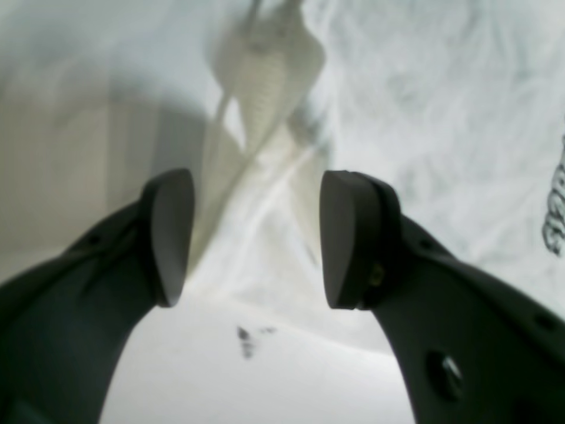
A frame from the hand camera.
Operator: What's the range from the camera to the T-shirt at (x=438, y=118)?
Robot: 0.188 metres
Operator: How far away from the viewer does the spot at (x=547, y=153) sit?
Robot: 0.236 metres
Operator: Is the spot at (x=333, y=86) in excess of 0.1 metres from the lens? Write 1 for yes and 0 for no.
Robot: 1
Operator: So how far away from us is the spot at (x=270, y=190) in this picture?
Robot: 0.137 metres
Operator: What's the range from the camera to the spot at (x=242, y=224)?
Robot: 0.133 metres
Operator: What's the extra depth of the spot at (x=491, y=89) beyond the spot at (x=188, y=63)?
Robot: 0.080 metres
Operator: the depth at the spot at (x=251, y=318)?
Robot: 0.137 metres
